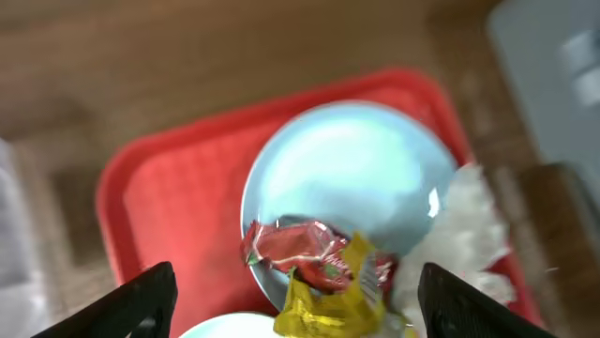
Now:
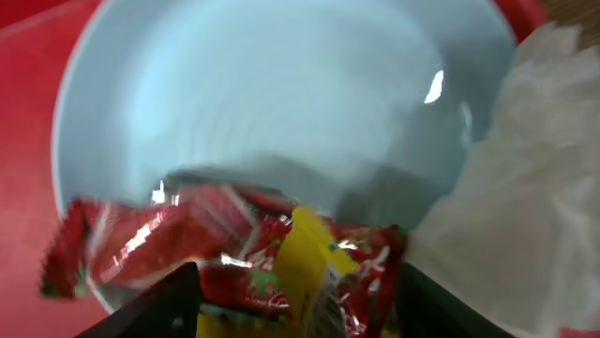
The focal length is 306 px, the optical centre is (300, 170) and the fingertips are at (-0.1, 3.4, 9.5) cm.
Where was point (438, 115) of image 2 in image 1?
[417, 201]
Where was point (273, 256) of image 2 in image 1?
[337, 258]
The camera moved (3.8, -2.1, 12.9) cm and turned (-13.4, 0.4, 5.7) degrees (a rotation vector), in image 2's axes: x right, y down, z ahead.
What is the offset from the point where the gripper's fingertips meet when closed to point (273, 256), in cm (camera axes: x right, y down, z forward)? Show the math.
Same point in image 1: (337, 258)
Lens distortion: small
Without the rotation = (337, 258) rotated by (13.4, -0.4, -5.7) degrees = (338, 180)
Shift in y = 180 - 256 = -76 px
Pixels from centre = 180 - 170 = 10 px
Depth = (focal length * move down - pixels from centre * move ahead) / shift = (306 * (-2.1) - 10 * 12.9) / (-76) = (-642.6 - 129) / (-76) = -771.6 / (-76) = 10.2 cm
Right of the camera = (x - centre x) * depth / focal length = (273 - 300) * 10.2 / 306 = -0.9 cm
Down from the camera = (y - centre y) * depth / focal length = (256 - 170) * 10.2 / 306 = 2.9 cm
Offset = (right, down, depth) - fingertips = (-0.9, 2.9, 10.2) - (-0.1, 3.4, 9.5) = (-0.8, -0.5, 0.7) cm
Between the fingers? maybe
